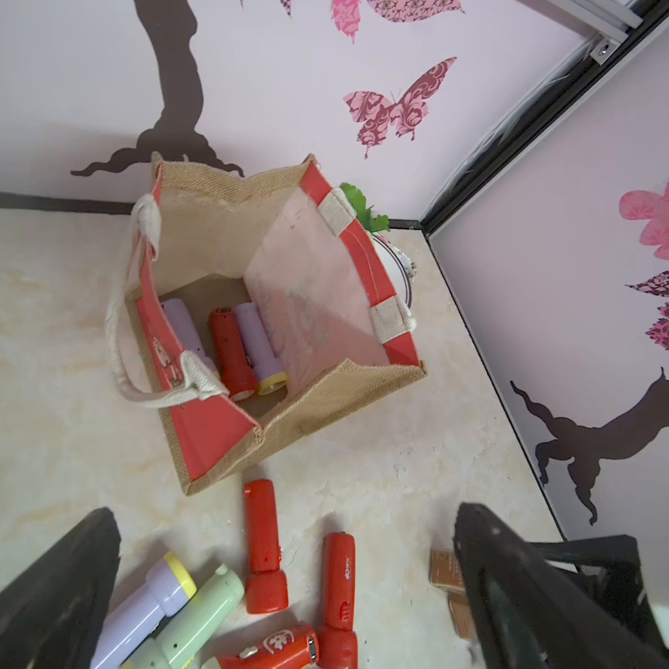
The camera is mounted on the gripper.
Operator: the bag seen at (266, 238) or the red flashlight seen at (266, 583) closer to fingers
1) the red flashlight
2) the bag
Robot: 1
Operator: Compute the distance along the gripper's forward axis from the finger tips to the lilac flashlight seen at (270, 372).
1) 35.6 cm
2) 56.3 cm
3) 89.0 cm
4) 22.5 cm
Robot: 1
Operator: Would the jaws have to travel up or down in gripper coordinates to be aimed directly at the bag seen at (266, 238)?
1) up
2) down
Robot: 2
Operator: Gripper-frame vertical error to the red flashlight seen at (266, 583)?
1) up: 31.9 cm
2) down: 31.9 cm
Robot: 2
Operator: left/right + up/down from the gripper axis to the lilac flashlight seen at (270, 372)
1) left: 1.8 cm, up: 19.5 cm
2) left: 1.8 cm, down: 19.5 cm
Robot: 2
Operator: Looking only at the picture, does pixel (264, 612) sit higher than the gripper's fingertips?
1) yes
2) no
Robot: 2
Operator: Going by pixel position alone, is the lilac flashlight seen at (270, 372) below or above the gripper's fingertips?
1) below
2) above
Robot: 2
